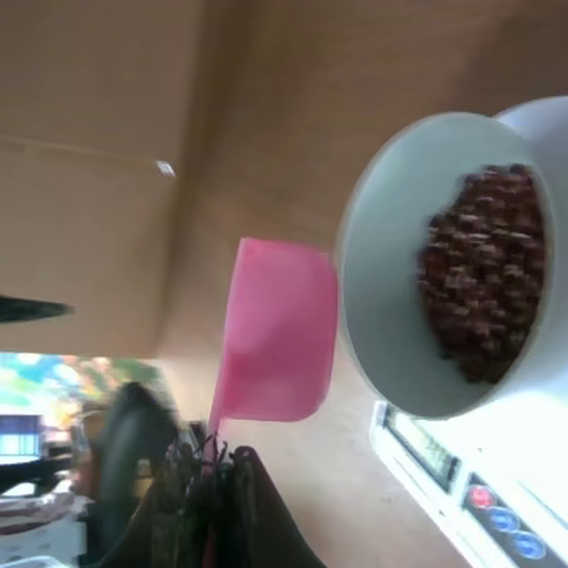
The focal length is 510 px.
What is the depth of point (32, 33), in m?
0.850
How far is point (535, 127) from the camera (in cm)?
20.9
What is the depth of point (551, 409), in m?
0.198
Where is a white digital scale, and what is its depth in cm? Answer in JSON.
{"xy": [554, 478], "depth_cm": 21.1}
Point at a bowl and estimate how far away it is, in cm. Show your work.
Pixel: (453, 142)
Edges: (379, 392), (548, 157)
Apparent size = sqrt((548 - 379)^2 + (392 - 157)^2) = 289 px
True size: about 11.4 cm
Depth = focal length * true size / apparent size = 510 * 11.4 / 289 = 20.1 cm
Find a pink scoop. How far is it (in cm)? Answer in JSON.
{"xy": [275, 377], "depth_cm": 9.8}
